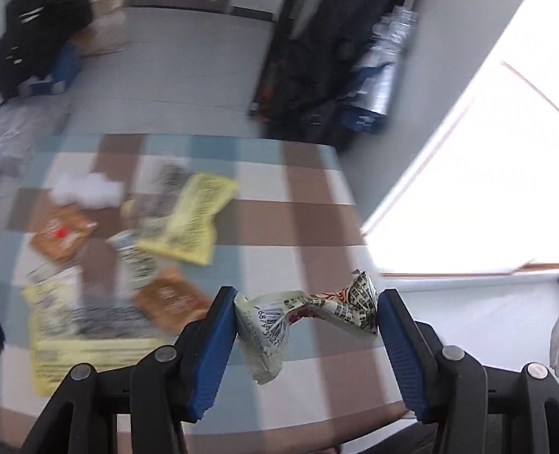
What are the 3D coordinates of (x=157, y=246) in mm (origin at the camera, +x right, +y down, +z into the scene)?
(-120, 19, 281)

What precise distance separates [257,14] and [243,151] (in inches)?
87.99

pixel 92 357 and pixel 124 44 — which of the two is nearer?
pixel 92 357

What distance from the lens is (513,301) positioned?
970 mm

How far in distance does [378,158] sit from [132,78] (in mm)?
1217

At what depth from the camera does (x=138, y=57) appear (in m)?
1.27

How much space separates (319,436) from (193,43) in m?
1.85

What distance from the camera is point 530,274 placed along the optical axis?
3.170ft

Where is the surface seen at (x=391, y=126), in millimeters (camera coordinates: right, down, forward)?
(183, -167, 456)

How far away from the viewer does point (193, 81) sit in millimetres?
1240

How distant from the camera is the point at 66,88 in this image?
99.7 centimetres

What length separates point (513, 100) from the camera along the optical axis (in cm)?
30.1

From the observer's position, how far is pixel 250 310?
10.6cm

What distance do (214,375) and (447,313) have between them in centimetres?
99.7

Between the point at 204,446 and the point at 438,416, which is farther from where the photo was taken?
the point at 204,446

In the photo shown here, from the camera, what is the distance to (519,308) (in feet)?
3.14

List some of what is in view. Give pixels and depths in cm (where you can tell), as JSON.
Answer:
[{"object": "bright window", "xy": [529, 162]}, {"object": "crumpled printed wrapper", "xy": [299, 312], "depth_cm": 11.6}, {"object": "checked table", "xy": [308, 206], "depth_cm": 38.1}]

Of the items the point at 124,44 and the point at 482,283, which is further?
the point at 124,44
